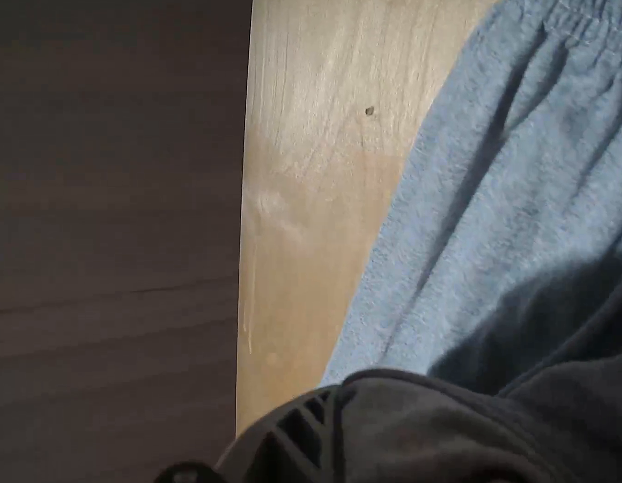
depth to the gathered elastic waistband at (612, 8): 8.8 cm.
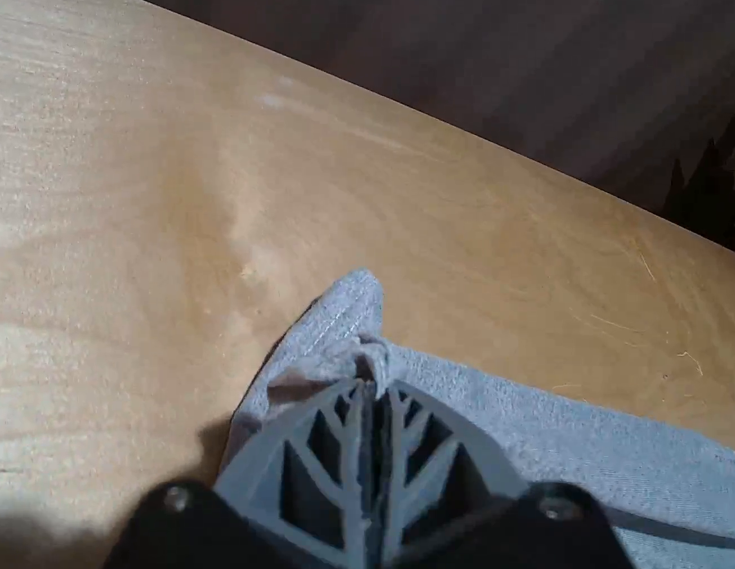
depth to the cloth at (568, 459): 26.7 cm.
